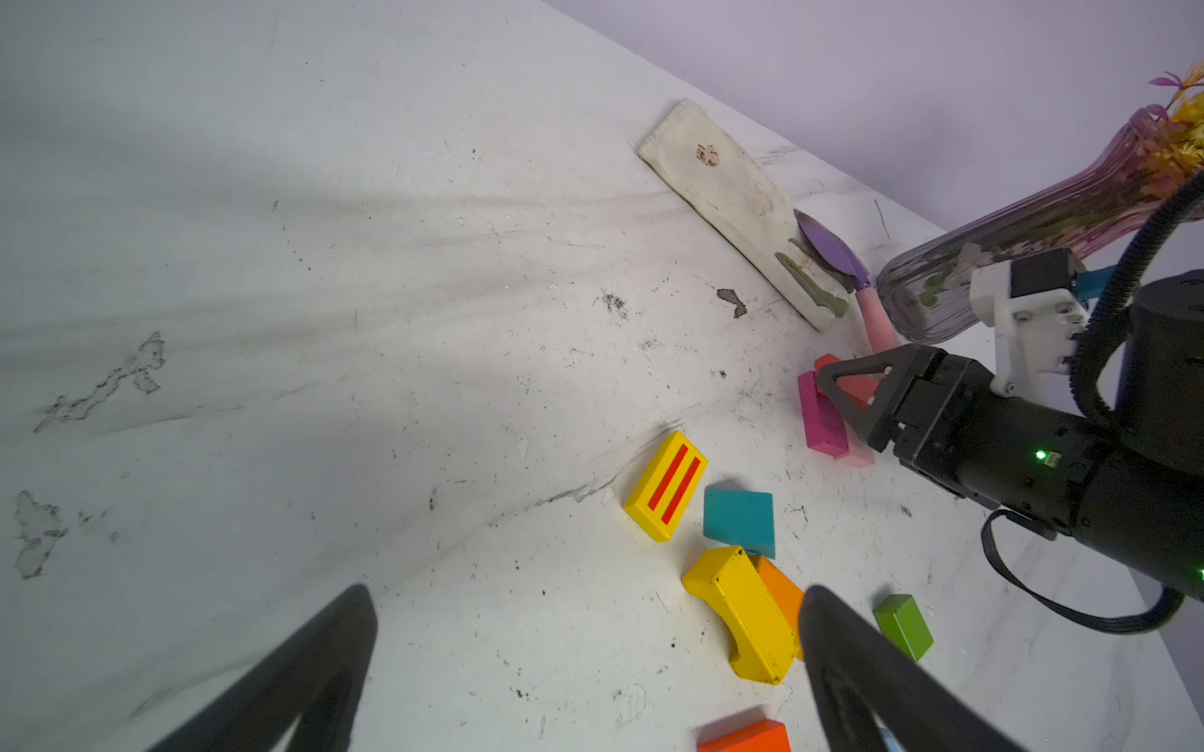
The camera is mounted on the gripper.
<question>Slicing the image top to bottom at a point between the striped block @ [662, 494] and the thick pink handle @ [875, 330], would the striped block @ [662, 494] be in the left or right half?</question>
<answer>left</answer>
<question>To push the thick pink handle @ [875, 330] off the farther of the photo's left and right edges, which side of it do I poke, left or right?</question>
<answer>right</answer>
<question>Does the thick pink handle @ [875, 330] miss out on being the more distant of it and the striped block @ [662, 494] from the lens?</question>
<answer>no</answer>
<question>Which side of the photo is the pink block @ [821, 416] not on, left or right?</question>
<answer>left</answer>
<question>Suppose the striped block @ [662, 494] and the green block @ [900, 620] swapped positions. From the camera's view, which side of the green block @ [900, 620] would the striped block @ [662, 494] sit on, left or right?</question>
<answer>right</answer>
<question>After a quarter turn clockwise of the image, which of the green block @ [900, 620] or the striped block @ [662, 494] lies closer to the right edge?</question>
<answer>the striped block</answer>
